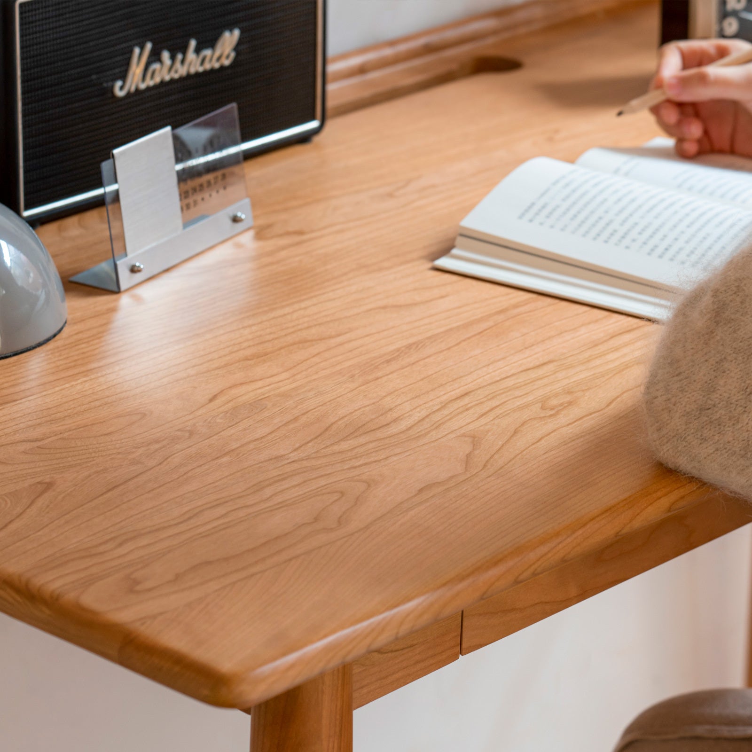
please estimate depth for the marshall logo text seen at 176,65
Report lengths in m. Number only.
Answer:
1.29
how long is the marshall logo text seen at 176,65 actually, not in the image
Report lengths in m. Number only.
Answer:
0.11
